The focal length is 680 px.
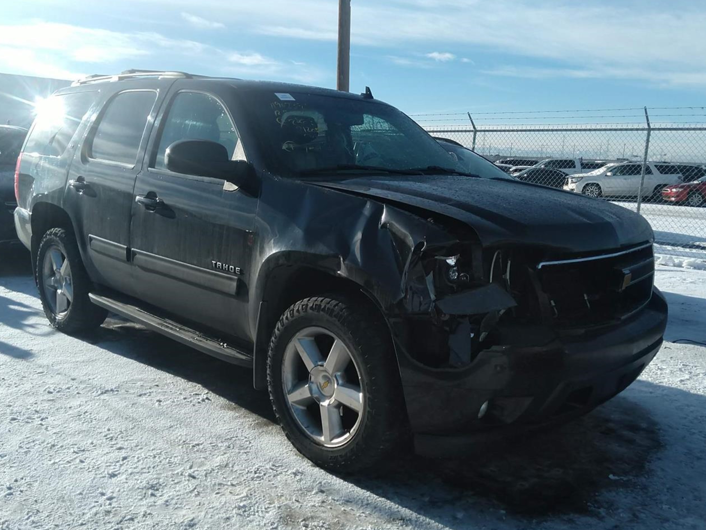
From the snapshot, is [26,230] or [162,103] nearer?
[162,103]

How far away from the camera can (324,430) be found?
10.3 feet

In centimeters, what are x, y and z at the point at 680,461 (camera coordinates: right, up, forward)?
(163, -97, 337)

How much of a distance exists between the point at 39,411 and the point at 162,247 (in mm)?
1123

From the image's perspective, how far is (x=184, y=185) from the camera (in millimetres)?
3851

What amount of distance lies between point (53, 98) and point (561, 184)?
19.6 m

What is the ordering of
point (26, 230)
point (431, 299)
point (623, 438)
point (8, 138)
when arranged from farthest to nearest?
1. point (8, 138)
2. point (26, 230)
3. point (623, 438)
4. point (431, 299)

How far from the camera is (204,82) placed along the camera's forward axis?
4.01m

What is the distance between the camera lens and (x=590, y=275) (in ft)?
9.80

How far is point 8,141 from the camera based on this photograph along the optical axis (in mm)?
8692

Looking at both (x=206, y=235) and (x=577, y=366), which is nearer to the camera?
(x=577, y=366)

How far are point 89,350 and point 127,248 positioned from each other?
1.08m

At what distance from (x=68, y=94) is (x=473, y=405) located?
429 centimetres

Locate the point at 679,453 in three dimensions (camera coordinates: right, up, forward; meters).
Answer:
(1.66, -0.96, 3.45)

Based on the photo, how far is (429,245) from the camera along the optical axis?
265 cm

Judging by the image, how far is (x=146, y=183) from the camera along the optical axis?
4.10 meters

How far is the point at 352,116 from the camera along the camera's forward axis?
13.9 ft

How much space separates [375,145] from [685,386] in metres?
2.54

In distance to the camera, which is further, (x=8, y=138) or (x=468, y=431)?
(x=8, y=138)

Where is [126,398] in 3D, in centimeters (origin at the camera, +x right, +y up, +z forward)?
(-133, -78, 399)

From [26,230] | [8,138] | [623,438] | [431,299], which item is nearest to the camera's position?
[431,299]

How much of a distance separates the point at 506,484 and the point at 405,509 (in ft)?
1.73

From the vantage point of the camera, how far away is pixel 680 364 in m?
4.87
